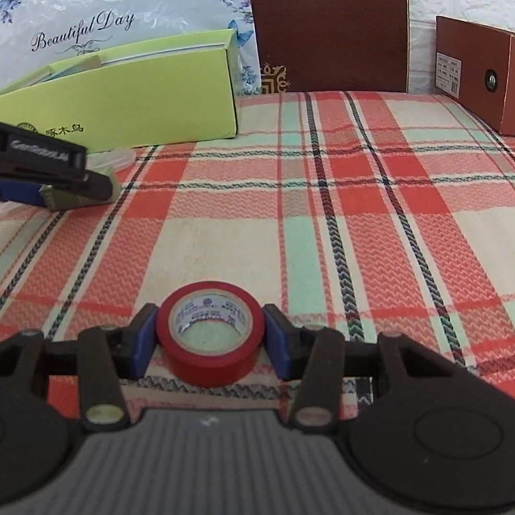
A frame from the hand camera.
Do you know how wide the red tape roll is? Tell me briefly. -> 3.9 cm, roughly.
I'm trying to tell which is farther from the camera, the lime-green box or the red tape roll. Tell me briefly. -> The lime-green box, I'd say.
